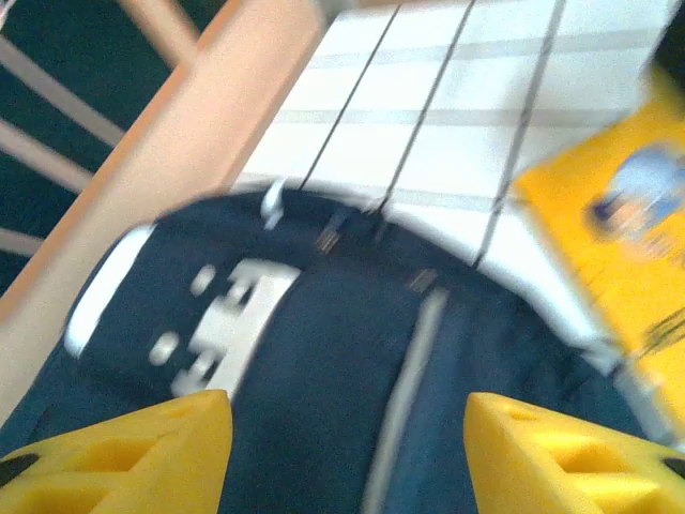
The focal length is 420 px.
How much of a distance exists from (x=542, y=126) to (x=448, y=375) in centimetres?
26.7

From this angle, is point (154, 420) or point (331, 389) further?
point (331, 389)

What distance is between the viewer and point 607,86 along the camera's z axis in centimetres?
37.0

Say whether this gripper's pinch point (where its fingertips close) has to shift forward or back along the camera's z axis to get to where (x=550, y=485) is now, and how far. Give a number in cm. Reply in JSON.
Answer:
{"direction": "back", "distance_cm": 3.5}

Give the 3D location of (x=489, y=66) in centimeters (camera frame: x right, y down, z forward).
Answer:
(15.6, -20.1, 43.9)

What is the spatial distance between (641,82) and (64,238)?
0.53 meters

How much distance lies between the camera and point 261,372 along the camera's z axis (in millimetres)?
268

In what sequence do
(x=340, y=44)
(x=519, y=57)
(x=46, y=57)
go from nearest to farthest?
(x=46, y=57) → (x=519, y=57) → (x=340, y=44)

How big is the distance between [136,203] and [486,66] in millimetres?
394

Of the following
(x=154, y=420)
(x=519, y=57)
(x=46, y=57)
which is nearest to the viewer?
(x=154, y=420)

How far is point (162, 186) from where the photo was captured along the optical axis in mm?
463

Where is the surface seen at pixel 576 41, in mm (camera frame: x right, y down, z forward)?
(232, -214, 411)

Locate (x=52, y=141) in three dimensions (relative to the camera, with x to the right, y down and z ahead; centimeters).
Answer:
(-25.3, -10.3, 36.8)

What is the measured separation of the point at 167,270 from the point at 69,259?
12.8 cm

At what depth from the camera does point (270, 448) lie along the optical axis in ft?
0.80

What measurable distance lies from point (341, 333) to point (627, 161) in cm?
24.5

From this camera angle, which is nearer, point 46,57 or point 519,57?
point 46,57

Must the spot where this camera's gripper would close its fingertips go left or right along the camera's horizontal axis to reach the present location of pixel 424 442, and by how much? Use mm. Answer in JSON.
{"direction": "right", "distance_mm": 40}

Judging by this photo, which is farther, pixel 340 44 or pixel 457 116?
pixel 340 44

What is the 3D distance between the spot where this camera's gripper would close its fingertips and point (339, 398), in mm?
153

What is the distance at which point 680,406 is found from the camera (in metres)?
0.23

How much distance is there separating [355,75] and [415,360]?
405 mm

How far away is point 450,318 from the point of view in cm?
23.4

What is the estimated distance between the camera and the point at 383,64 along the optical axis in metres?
0.51

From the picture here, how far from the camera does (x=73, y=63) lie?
37.1cm

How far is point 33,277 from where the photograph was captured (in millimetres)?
372

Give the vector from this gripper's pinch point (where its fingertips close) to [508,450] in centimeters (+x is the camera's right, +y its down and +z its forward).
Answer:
(2.8, -0.1, -2.1)
